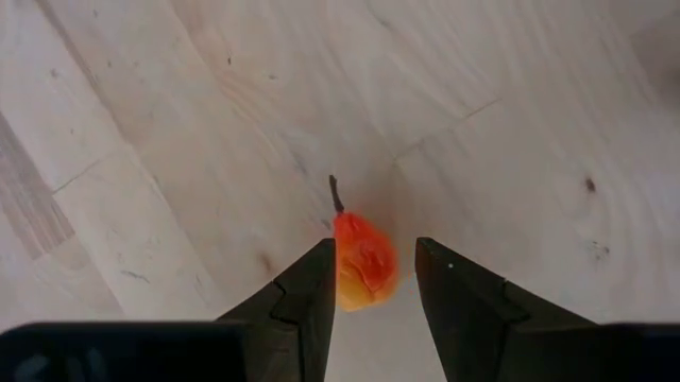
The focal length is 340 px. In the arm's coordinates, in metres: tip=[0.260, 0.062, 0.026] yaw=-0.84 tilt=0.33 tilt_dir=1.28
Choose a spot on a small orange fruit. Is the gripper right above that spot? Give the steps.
Small orange fruit: pixel (362, 270)
Going straight down, the gripper lands at: (376, 243)
Gap right in the picture ≈ -0.005 m
Gap up in the picture ≈ -0.008 m
Picture right, in the arm's axes = (cos(yaw), sin(yaw)) = (cos(-0.84), sin(-0.84)) = (0.667, -0.745)
Picture up, in the arm's axes = (-sin(yaw), cos(yaw)) = (0.745, 0.667)
Move = gap right × picture right + gap up × picture up = -0.005 × (0.667, -0.745) + (-0.008) × (0.745, 0.667) = (-0.009, -0.002) m
Target = tip + move = (0.260, 0.062) + (-0.009, -0.002) = (0.251, 0.060) m
Distance to move = √((-0.009)² + (-0.002)²) = 0.009 m
Lined up (within 0.02 m)? 0.009 < 0.02, so yes
